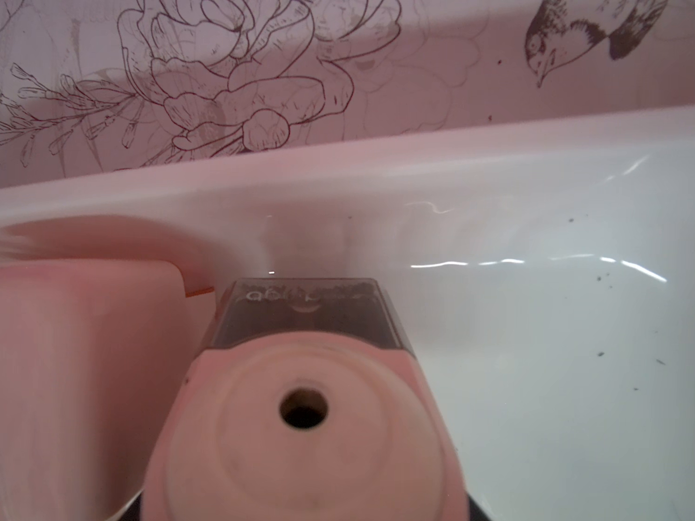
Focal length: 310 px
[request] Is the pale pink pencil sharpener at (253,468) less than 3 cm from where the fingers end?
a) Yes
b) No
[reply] b
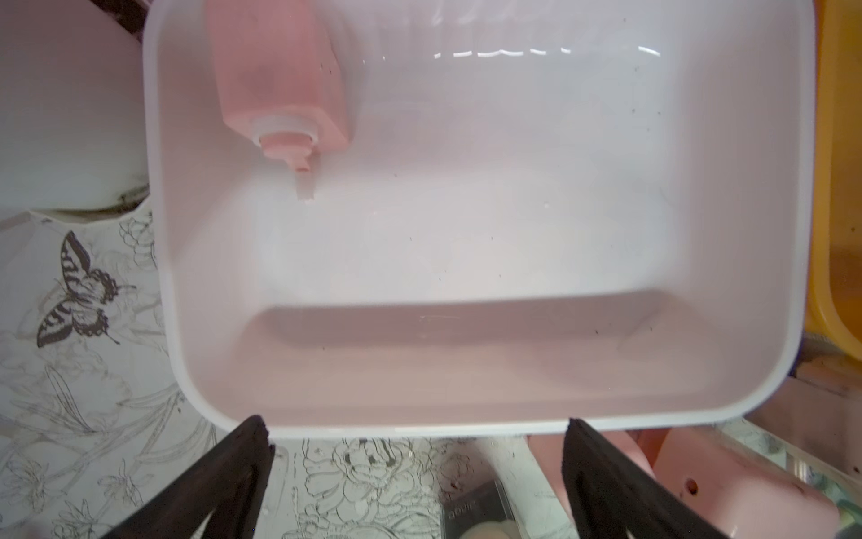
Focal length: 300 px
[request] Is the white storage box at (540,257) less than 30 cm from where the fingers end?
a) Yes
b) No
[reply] a
